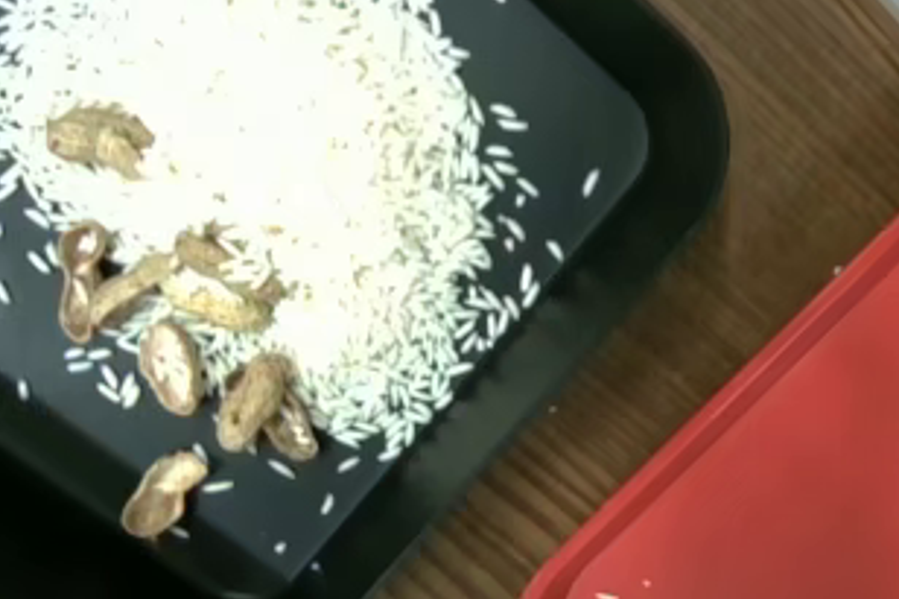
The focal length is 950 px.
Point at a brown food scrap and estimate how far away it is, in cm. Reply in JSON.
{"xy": [167, 352], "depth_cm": 22.6}
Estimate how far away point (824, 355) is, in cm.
23.9
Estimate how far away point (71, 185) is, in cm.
21.7
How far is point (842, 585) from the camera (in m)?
0.257
